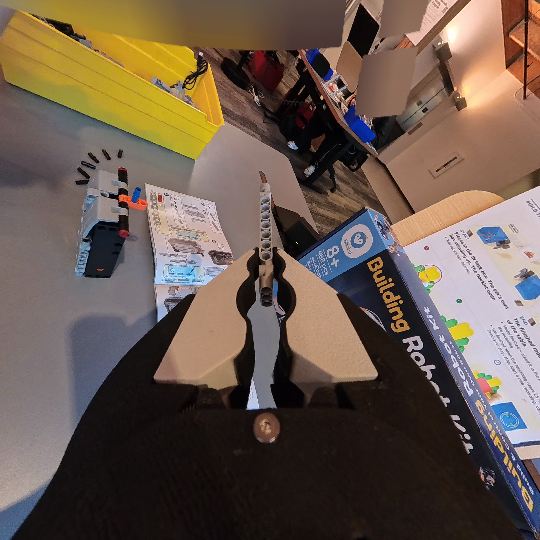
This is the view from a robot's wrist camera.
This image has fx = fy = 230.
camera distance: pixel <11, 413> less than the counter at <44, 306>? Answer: Yep.
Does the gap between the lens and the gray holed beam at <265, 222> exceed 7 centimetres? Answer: Yep.
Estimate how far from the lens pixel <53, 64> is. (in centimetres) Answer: Roughly 29.5 centimetres.
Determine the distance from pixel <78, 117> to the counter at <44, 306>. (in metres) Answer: Roughly 0.305 metres.
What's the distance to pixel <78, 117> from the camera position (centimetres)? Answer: Roughly 34.8 centimetres.
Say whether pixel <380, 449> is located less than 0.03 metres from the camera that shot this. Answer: Nope.
